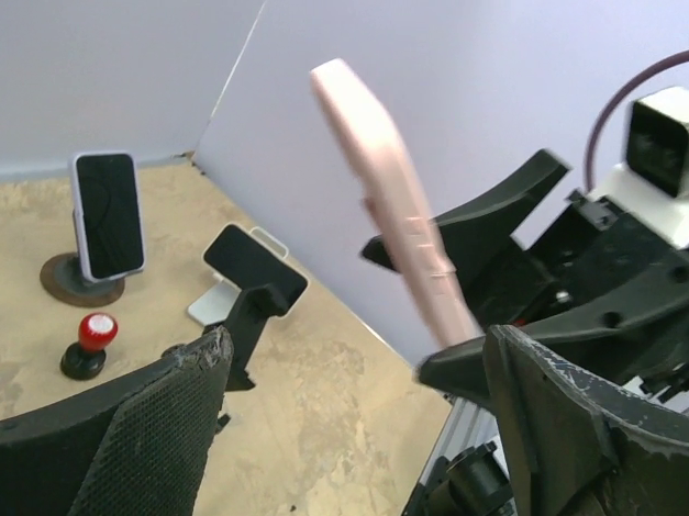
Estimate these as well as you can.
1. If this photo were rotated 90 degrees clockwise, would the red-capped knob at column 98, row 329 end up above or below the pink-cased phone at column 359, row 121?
above
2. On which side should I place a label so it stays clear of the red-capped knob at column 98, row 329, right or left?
right
